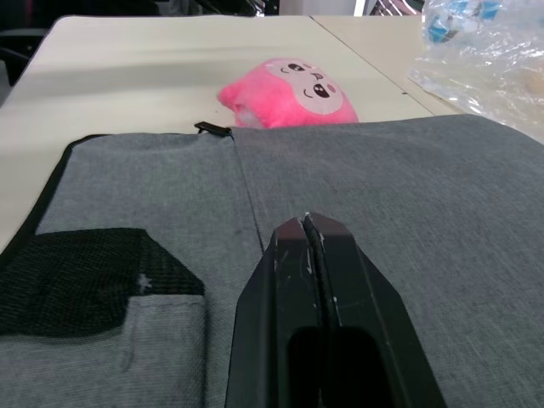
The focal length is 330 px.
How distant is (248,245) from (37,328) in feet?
0.205

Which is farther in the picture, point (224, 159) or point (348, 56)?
point (348, 56)

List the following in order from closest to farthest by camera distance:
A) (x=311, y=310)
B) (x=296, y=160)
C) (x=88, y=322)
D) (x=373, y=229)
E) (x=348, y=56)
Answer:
1. (x=311, y=310)
2. (x=88, y=322)
3. (x=373, y=229)
4. (x=296, y=160)
5. (x=348, y=56)

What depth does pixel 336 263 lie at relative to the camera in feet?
0.223

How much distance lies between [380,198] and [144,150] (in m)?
0.114

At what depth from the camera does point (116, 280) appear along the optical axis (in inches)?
3.87

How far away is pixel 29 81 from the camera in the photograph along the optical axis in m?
0.323

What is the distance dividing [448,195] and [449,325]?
0.067 meters

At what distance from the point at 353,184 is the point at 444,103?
27.5 centimetres

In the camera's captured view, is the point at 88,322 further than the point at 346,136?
No

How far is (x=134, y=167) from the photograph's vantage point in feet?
0.500

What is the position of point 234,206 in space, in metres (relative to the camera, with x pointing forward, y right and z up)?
(0.129, -0.015, -0.001)

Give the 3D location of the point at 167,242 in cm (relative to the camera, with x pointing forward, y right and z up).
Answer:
(11.7, -3.7, -1.4)

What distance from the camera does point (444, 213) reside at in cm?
13.0

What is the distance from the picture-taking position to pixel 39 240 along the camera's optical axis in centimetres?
11.3

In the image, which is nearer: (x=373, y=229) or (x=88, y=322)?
(x=88, y=322)

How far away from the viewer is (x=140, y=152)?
6.50 inches

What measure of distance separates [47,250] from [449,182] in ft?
0.532

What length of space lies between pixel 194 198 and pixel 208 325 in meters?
0.056

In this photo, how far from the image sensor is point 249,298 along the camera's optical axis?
68 mm

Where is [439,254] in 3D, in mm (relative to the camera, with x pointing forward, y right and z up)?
(113, 56, -17)

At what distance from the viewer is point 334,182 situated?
141 mm

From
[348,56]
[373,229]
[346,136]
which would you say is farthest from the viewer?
[348,56]
